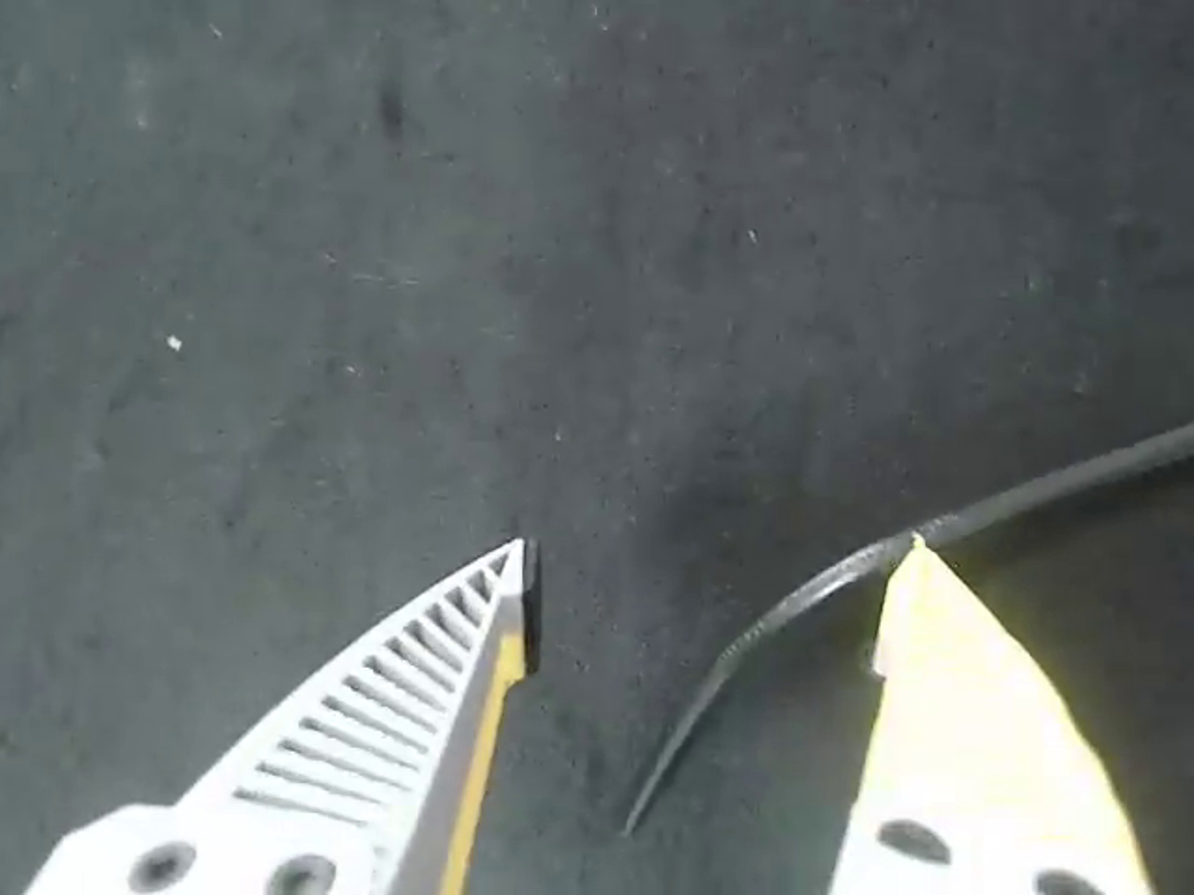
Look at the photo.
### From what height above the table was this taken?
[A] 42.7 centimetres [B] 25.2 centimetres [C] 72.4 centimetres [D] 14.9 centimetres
D

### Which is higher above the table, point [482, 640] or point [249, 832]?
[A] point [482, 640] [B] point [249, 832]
B

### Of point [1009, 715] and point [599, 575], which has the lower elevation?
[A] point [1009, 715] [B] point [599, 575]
B

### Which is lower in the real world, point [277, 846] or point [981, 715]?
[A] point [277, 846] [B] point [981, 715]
B

